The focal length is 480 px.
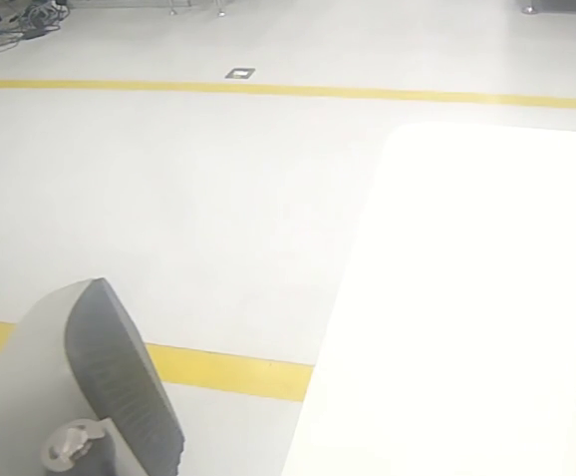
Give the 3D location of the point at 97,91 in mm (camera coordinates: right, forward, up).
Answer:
(-929, 2613, 712)

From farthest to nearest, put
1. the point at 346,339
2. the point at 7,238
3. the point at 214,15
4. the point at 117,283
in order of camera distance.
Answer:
the point at 214,15 > the point at 7,238 > the point at 117,283 > the point at 346,339

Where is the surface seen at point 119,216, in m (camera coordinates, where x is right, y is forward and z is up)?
(-0.572, 1.765, 0.069)

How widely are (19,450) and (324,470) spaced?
226 millimetres

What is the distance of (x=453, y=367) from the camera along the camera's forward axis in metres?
0.31

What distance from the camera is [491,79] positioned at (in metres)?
2.19

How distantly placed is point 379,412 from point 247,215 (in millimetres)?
1385

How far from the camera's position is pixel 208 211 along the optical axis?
1.71m

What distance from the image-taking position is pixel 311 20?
3.03 m

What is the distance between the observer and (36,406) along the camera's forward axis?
8.9cm

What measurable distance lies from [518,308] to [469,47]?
2.50m

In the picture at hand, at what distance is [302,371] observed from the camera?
1.14m

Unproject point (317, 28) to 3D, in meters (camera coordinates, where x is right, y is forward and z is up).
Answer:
(0.177, 2.918, 1.205)

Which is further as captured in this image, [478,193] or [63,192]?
[63,192]

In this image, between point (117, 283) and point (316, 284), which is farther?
point (117, 283)

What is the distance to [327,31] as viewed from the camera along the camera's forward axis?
2876mm

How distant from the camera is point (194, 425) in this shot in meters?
1.08

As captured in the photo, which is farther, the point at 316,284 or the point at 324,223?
the point at 324,223

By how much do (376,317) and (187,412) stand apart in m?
0.88

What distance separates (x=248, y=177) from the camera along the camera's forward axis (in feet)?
6.01

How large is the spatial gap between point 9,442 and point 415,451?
0.800 ft

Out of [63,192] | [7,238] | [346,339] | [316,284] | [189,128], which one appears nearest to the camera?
[346,339]

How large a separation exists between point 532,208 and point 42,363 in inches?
17.31
